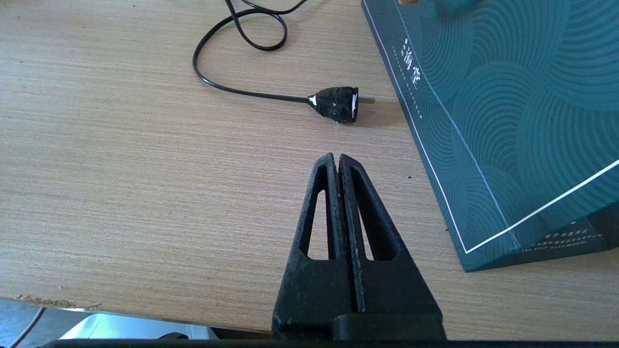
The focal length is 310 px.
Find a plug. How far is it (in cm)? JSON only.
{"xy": [336, 100], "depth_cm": 25.7}
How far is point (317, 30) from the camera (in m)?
0.326
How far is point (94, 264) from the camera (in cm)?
21.6
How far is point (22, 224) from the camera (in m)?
0.228
